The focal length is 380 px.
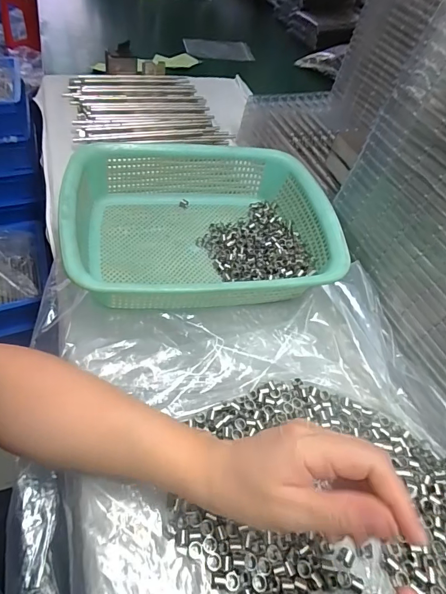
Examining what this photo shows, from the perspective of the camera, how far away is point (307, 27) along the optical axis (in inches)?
40.43

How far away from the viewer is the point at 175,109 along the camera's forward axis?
67.5cm

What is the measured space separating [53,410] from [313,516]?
184 millimetres

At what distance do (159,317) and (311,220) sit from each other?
228 millimetres

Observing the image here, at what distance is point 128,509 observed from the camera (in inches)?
11.69

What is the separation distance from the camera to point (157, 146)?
0.47 metres

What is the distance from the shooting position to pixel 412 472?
35.4 cm

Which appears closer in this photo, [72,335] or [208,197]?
[72,335]

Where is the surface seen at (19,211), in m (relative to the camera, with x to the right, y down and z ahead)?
(-0.634, -0.267, 1.123)

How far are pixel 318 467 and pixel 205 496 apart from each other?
0.249 ft

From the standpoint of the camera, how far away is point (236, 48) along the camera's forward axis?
3.101 ft

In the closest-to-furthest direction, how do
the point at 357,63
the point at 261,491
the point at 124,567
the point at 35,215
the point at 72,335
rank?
1. the point at 261,491
2. the point at 124,567
3. the point at 72,335
4. the point at 357,63
5. the point at 35,215

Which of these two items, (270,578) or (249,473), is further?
(270,578)

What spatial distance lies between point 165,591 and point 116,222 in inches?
14.43

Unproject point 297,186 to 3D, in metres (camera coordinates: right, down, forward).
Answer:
(0.095, -0.147, 0.502)

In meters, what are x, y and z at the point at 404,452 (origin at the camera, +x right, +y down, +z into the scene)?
(0.158, 0.135, 0.365)

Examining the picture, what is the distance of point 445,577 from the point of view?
0.31 meters

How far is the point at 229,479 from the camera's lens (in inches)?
9.72

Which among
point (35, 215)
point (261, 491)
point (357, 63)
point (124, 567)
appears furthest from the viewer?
point (35, 215)

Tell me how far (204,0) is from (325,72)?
0.67 m

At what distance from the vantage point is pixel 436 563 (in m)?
0.32

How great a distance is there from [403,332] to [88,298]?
0.33 m

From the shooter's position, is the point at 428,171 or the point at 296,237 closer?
the point at 428,171
